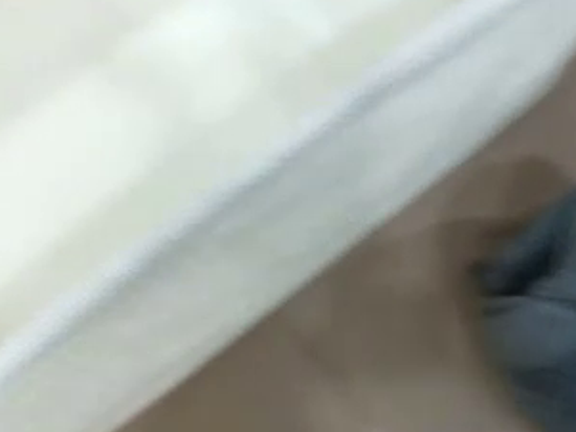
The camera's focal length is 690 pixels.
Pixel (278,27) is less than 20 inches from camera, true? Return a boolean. True
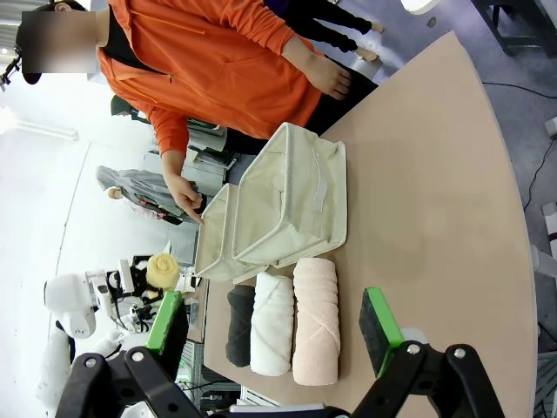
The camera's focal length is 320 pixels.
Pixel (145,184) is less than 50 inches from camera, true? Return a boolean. False
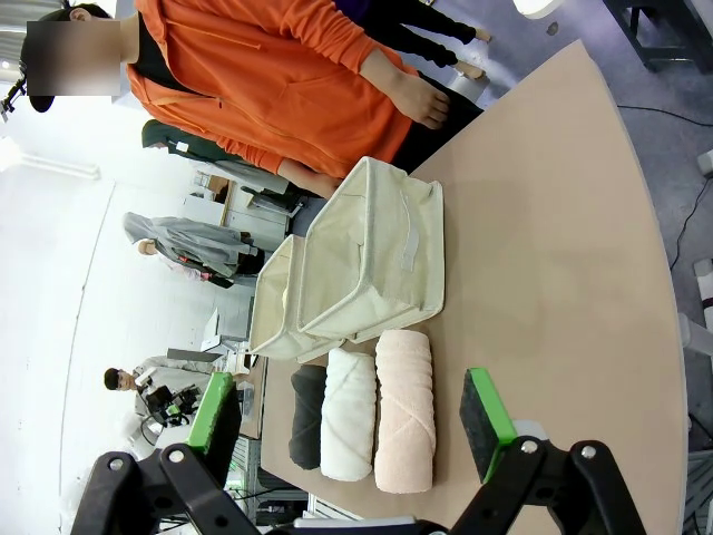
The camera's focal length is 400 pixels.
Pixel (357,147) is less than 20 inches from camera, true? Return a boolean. False
